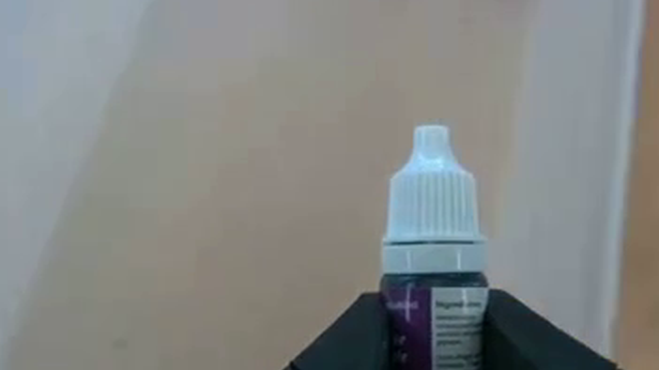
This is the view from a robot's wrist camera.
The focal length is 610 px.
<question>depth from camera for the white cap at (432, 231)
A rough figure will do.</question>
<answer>around 10 centimetres</answer>
